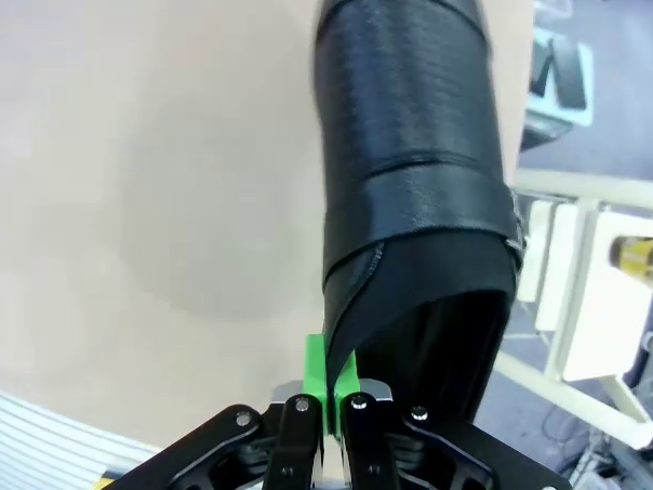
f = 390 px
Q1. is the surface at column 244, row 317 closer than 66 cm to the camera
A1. Yes.

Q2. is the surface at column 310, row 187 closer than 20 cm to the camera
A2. No.

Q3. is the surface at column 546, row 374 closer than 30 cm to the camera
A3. No.

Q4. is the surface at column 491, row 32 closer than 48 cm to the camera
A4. Yes.

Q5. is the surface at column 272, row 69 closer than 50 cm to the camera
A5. Yes.

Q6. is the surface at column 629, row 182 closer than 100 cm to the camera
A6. Yes.

